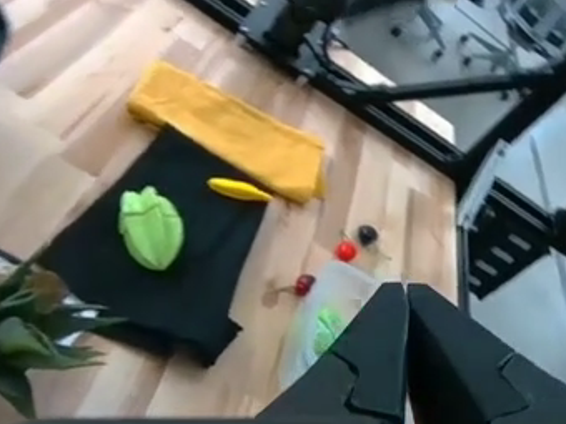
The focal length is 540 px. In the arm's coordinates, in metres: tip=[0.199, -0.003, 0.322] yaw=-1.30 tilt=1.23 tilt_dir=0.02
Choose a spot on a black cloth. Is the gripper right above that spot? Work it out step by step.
Black cloth: pixel (173, 301)
Going straight down, the gripper lands: below the picture
Offset right in the picture: about 0.018 m
Offset up in the picture: about 0.214 m
Picture right, in the arm's axes = (cos(yaw), sin(yaw)) = (cos(-1.30), sin(-1.30)) = (0.267, -0.964)
Picture up, in the arm's axes = (-sin(yaw), cos(yaw)) = (0.964, 0.267)
Move = offset right * picture right + offset up * picture up = 0.018 * (0.267, -0.964) + 0.214 * (0.964, 0.267) = (0.211, 0.040) m
New position = tip + move = (0.199, -0.003) + (0.211, 0.040) = (0.410, 0.037) m
Distance to move = sqrt(0.211^2 + 0.040^2) = 0.215 m
Lined up (within 0.02 m)? 0.215 >= 0.02, so no
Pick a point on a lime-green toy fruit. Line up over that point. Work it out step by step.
Lime-green toy fruit: pixel (148, 220)
Going straight down, the gripper lands: below the picture
Offset right in the picture: about -0.028 m
Offset up in the picture: about 0.265 m
Picture right, in the arm's axes = (cos(yaw), sin(yaw)) = (cos(-1.30), sin(-1.30)) = (0.267, -0.964)
Picture up, in the arm's axes = (-sin(yaw), cos(yaw)) = (0.964, 0.267)
Move = offset right * picture right + offset up * picture up = -0.028 * (0.267, -0.964) + 0.265 * (0.964, 0.267) = (0.248, 0.098) m
New position = tip + move = (0.199, -0.003) + (0.248, 0.098) = (0.447, 0.095) m
Distance to move = sqrt(0.248^2 + 0.098^2) = 0.267 m
Already lined up (within 0.02 m)? 0.267 >= 0.02, so no
